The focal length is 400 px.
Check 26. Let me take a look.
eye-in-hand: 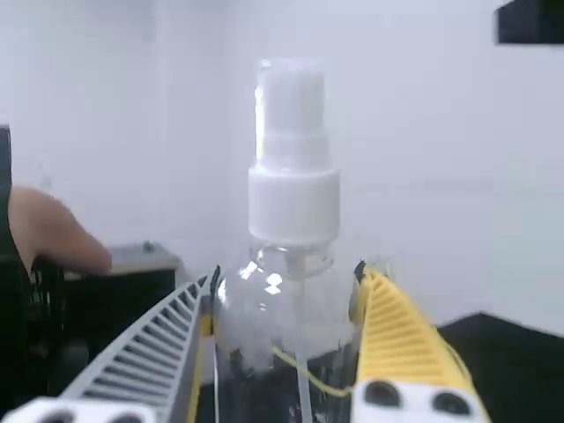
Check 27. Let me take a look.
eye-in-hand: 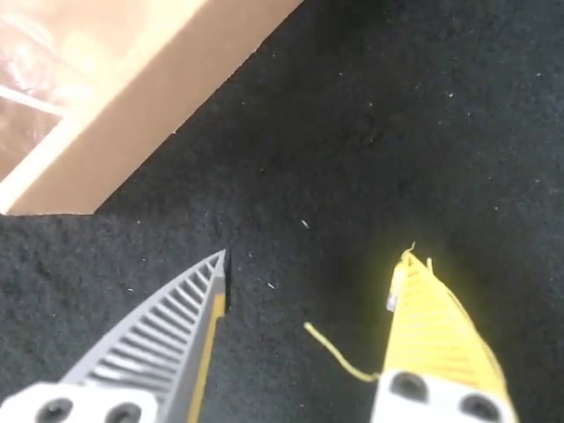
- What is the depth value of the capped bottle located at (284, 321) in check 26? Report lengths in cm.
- 11.0 cm.
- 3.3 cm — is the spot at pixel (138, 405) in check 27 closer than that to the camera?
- No.
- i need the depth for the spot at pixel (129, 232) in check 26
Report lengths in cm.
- 186.3 cm.
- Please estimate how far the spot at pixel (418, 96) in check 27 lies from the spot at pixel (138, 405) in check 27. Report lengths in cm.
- 15.4 cm.
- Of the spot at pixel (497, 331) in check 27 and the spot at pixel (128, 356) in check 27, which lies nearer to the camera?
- The spot at pixel (128, 356) in check 27.
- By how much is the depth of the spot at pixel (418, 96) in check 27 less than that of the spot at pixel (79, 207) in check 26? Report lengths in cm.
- 163.1 cm.
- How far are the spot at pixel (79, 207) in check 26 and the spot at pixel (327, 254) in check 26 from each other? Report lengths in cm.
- 190.2 cm.
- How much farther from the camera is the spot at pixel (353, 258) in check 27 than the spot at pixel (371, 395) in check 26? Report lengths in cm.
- 9.0 cm.
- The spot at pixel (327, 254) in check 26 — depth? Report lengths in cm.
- 11.2 cm.
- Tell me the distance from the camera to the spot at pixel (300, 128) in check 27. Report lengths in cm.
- 17.5 cm.
